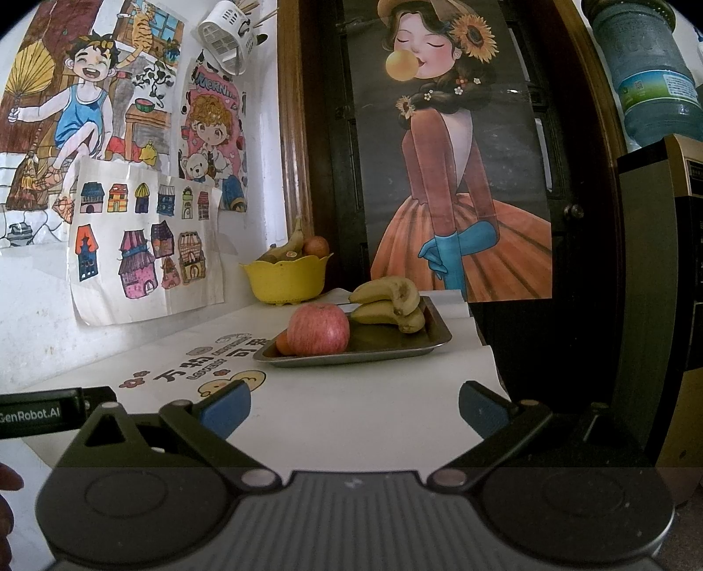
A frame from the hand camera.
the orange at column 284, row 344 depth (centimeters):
35.9
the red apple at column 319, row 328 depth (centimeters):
31.7
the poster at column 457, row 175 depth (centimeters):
92.5
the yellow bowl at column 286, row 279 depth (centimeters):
68.6
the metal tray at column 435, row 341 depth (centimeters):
31.3
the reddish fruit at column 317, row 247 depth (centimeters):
72.4
